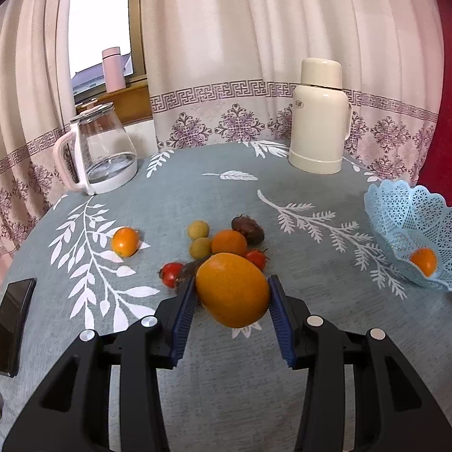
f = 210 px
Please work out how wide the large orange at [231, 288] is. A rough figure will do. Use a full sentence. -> In reality, the large orange at [231, 288] is 35 mm wide.
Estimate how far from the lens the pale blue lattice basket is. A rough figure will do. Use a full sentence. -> The pale blue lattice basket is at a depth of 261 mm.
